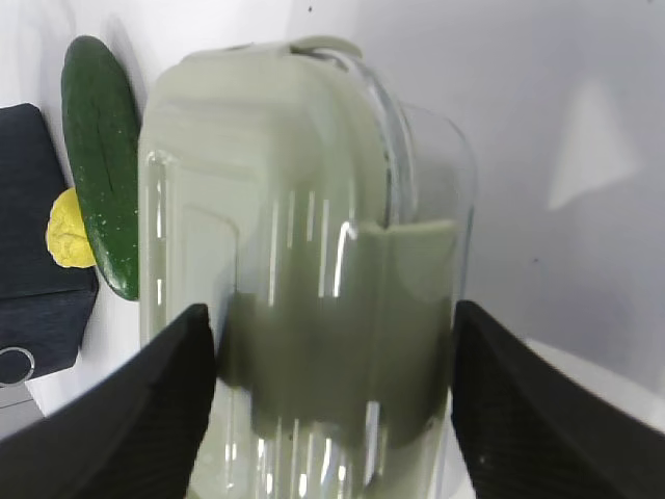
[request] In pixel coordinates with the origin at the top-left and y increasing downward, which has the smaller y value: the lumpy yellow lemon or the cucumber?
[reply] the cucumber
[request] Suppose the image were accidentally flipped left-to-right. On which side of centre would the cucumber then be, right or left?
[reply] right
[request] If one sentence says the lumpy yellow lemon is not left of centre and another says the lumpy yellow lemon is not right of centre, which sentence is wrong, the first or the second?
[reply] the first
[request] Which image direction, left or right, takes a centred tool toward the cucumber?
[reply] left
